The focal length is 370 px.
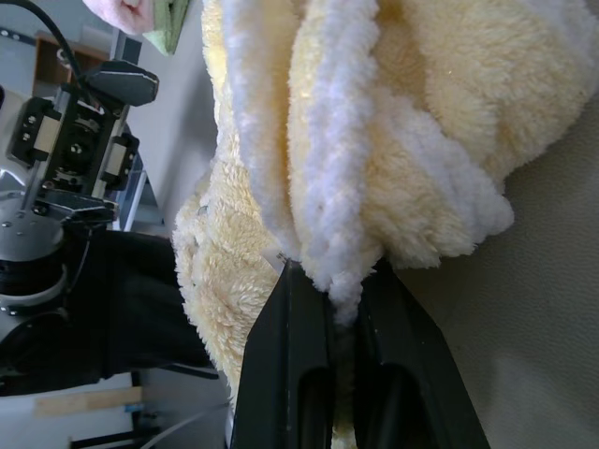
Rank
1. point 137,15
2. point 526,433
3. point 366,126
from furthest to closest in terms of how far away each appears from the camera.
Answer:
point 137,15 > point 526,433 > point 366,126

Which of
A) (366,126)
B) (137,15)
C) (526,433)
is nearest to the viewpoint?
(366,126)

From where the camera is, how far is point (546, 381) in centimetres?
7.8

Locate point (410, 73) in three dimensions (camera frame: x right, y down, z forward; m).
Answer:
(0.020, -0.026, 0.064)

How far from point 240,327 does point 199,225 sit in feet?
0.108

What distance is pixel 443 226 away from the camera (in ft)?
0.207

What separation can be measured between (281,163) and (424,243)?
1.15 inches

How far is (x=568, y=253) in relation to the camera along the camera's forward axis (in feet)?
0.257

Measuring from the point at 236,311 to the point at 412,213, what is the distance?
0.056m

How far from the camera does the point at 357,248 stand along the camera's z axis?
0.203 feet

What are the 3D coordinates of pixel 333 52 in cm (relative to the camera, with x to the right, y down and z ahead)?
(0.6, -2.7, 5.9)

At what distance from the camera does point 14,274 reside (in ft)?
0.971

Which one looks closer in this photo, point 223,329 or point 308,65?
point 308,65

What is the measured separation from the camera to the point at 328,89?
5.8 cm

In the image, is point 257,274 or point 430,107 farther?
point 257,274

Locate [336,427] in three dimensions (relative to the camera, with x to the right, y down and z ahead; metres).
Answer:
(0.008, 0.039, 0.071)

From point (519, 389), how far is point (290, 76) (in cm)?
8.2

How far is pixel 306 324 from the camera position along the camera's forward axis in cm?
6.1

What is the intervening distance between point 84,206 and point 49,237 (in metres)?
0.121

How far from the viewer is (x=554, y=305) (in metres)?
0.080

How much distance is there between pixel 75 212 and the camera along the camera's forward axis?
0.206m

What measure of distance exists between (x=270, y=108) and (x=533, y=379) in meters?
0.079
